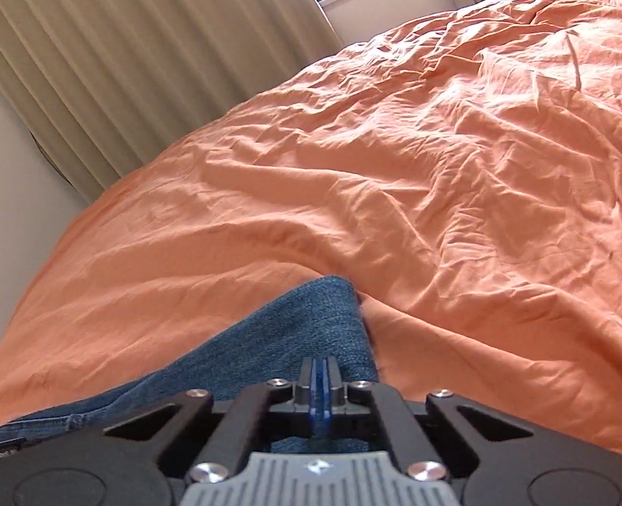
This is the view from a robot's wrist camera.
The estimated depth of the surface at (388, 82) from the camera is 18 inches.
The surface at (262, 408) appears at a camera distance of 3 inches.
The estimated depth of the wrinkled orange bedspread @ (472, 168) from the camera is 9 inches.
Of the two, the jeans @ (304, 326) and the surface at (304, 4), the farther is the surface at (304, 4).
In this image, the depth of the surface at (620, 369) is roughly 4 inches.
